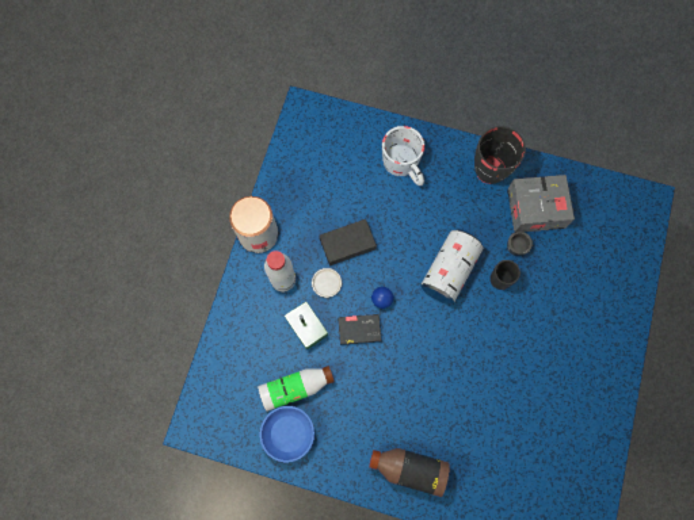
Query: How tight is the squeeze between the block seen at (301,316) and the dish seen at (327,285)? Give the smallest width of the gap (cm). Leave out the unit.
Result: 2.7
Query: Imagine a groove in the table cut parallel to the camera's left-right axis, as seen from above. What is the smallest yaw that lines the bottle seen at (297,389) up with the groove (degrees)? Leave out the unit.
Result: 20
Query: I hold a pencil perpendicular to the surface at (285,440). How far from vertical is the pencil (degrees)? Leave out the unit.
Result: 0
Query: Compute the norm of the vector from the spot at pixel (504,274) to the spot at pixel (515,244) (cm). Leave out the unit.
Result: 6.3
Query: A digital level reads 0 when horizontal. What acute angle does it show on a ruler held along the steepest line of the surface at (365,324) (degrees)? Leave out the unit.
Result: 0
